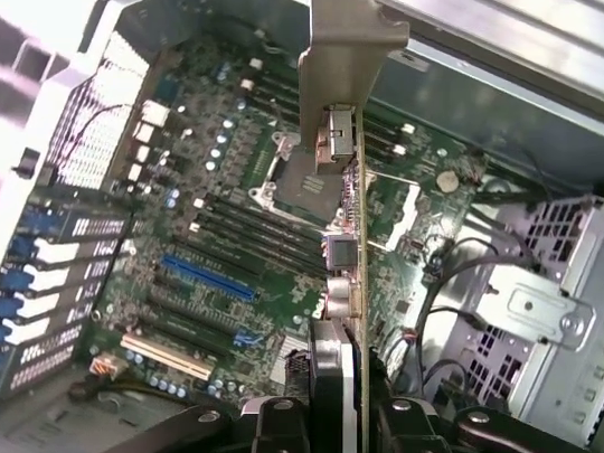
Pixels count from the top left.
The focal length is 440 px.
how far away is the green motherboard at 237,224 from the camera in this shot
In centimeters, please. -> 40.8
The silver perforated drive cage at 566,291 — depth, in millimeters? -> 327
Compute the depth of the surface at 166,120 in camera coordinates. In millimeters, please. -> 382
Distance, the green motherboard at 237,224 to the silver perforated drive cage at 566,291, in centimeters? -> 27.8
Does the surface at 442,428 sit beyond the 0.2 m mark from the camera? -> Nope
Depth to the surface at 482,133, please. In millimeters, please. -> 367
